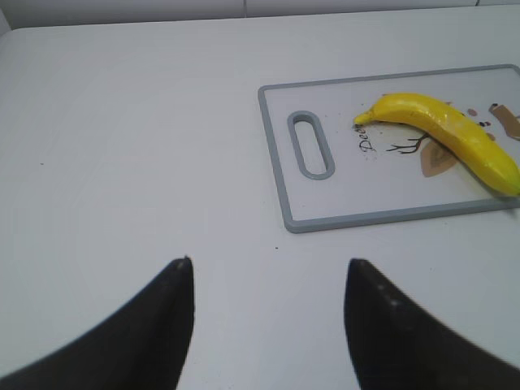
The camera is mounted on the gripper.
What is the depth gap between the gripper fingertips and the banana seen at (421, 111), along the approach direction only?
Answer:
Around 354 millimeters.
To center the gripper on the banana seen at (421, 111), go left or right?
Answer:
Right.
